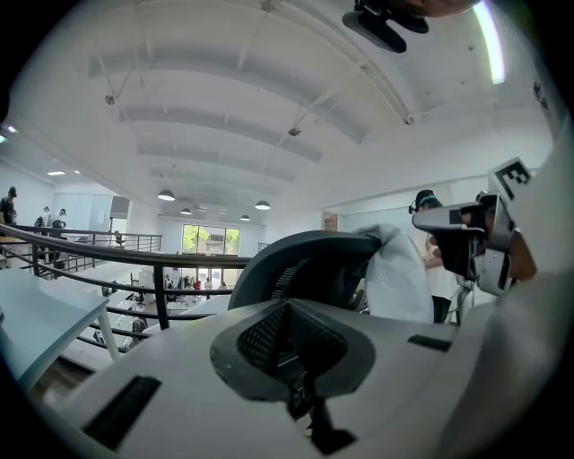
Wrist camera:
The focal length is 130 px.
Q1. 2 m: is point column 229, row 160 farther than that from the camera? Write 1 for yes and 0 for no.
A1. 1

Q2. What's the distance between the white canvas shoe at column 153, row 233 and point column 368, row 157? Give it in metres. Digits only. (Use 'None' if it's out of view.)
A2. None

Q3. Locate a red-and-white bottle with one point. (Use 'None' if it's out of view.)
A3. None

